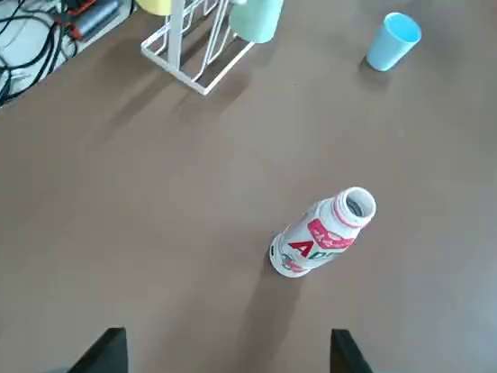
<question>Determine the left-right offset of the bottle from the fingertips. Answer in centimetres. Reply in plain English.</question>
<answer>That's 8.1 centimetres to the right.</answer>
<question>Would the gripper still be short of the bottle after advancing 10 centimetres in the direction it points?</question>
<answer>Yes.</answer>
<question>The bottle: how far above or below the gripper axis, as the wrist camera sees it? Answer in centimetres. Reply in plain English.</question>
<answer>0.8 centimetres up.</answer>
